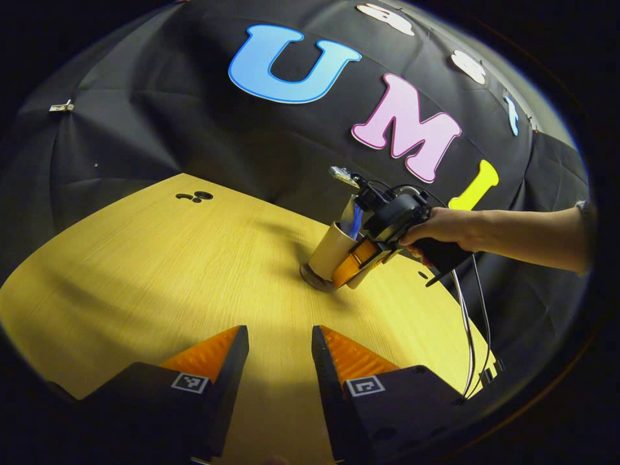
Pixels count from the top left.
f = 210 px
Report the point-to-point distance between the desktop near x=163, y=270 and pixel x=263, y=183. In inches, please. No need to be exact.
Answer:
~18 inches.
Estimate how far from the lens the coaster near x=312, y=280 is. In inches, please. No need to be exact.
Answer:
~15 inches.
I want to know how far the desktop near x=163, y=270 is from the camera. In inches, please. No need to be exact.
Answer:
~9 inches.
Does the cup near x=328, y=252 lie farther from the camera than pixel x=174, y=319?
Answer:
Yep.
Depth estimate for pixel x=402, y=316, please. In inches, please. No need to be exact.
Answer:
~16 inches.
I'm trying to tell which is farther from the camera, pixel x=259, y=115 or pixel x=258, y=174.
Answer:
Pixel x=258, y=174.
